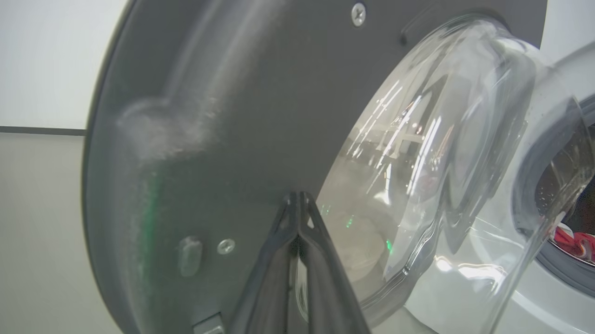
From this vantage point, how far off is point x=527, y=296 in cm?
about 38.4 cm
